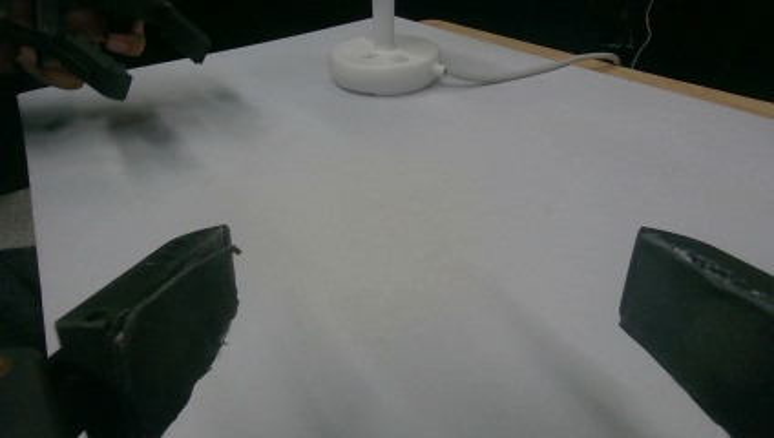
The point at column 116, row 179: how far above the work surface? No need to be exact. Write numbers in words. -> Zero inches
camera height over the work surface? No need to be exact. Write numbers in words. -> Six inches
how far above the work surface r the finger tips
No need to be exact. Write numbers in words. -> Three inches
